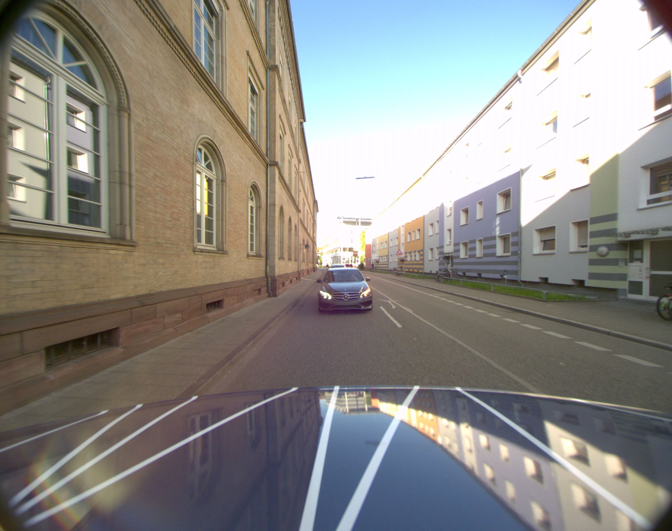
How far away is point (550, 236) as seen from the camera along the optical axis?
1172cm

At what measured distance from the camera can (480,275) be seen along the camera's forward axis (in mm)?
17384

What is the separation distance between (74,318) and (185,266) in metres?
2.19

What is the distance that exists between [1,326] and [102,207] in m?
1.86

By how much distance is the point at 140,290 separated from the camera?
394 cm

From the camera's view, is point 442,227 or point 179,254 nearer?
point 179,254

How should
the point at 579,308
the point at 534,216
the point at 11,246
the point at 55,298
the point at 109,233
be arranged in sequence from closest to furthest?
the point at 11,246 → the point at 55,298 → the point at 109,233 → the point at 579,308 → the point at 534,216

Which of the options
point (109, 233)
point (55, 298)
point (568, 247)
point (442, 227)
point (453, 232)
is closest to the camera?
point (55, 298)

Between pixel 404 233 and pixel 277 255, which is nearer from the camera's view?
pixel 277 255

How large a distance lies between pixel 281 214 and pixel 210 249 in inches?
266

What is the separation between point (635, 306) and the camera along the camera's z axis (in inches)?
323

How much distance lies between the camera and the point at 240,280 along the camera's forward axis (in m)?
7.86

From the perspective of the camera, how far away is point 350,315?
25.8 ft

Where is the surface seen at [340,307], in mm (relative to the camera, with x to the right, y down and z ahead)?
(86, 1272, 7695)

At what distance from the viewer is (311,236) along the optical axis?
122ft

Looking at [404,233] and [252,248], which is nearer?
[252,248]

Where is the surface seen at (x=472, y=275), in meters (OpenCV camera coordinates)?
(10.36, 0.56, 18.07)

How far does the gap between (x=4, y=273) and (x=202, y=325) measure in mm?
3360

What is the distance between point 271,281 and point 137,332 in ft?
21.6

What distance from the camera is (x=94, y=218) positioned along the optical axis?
343 cm

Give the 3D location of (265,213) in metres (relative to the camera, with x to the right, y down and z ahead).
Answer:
(-3.13, -2.37, 10.23)

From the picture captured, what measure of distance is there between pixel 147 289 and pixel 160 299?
351 mm

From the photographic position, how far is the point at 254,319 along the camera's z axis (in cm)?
691
